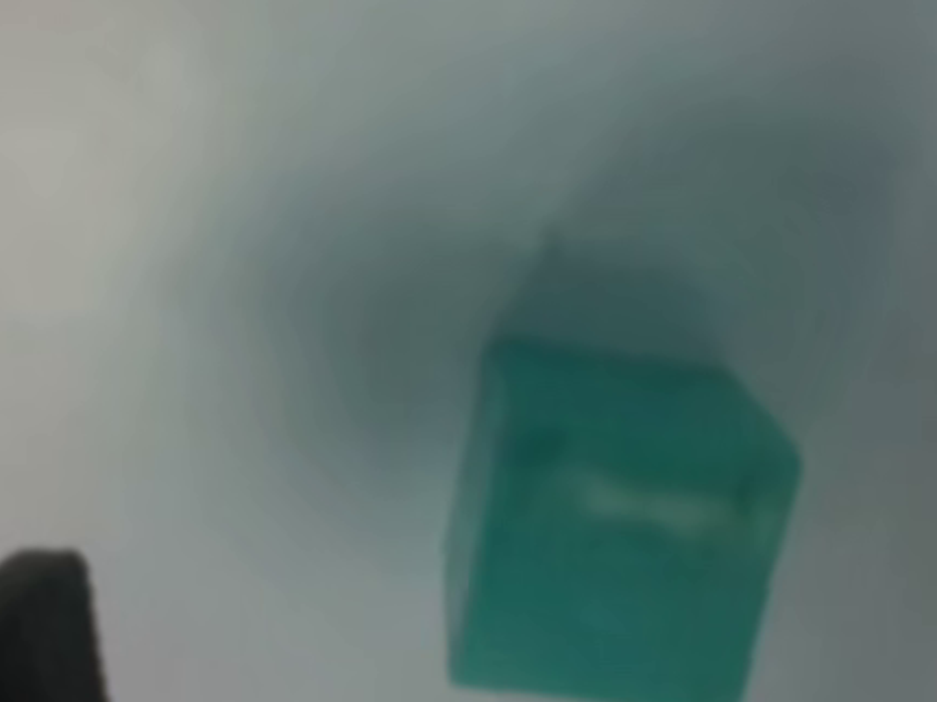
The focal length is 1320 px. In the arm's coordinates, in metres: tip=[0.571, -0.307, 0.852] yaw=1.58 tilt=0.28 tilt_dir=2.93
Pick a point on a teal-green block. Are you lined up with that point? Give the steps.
Teal-green block: pixel (617, 519)
Where the gripper would land: (477, 427)
Gap right in the image ≈ 0.016 m
Gap up in the image ≈ -0.007 m
Image right, in the arm's axes = (cos(yaw), sin(yaw)) = (cos(1.58), sin(1.58)) = (-0.009, 1.000)
Image up, in the arm's axes = (-sin(yaw), cos(yaw)) = (-1.000, -0.009)
Move = gap right × image right + gap up × image up = 0.016 × (-0.009, 1.000) + (-0.007) × (-1.000, -0.009) = (0.007, 0.016) m
New position = tip + move = (0.571, -0.307) + (0.007, 0.016) = (0.578, -0.291) m
Distance to move = √(0.007² + 0.016²) = 0.017 m
Lined up (within 0.02 m)? 0.017 < 0.02, so yes
